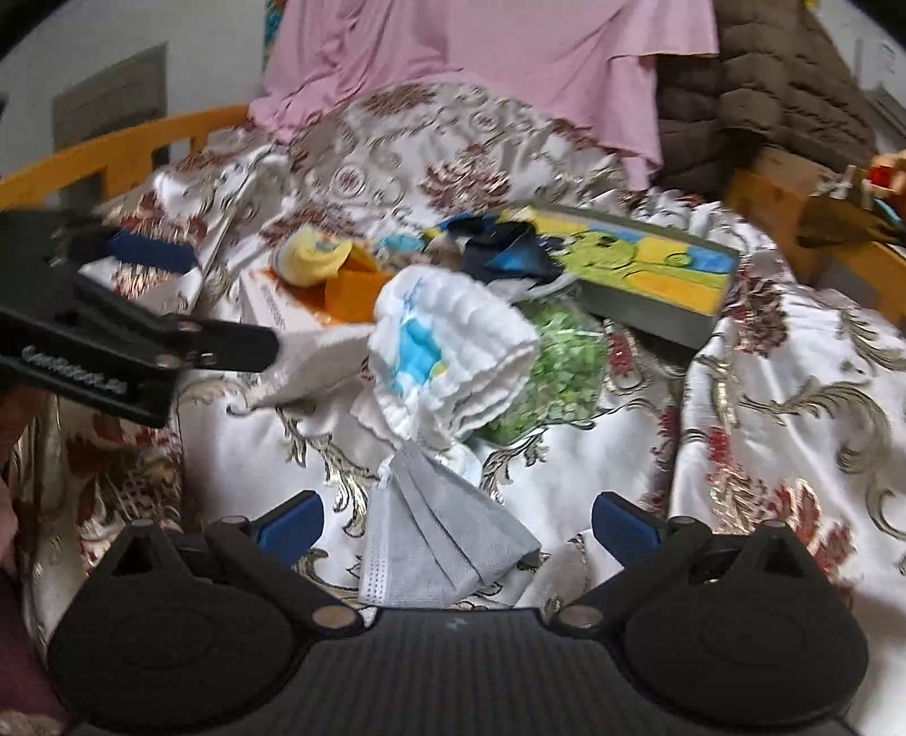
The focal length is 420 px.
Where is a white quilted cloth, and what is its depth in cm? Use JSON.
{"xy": [448, 346], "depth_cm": 24.0}
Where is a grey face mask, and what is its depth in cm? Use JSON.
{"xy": [442, 533], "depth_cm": 18.1}
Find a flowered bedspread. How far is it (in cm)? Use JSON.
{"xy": [793, 408], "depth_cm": 25.9}
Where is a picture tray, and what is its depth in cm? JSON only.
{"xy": [657, 272], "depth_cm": 44.5}
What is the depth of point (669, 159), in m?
0.67
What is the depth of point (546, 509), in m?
0.22
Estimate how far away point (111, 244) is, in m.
0.15
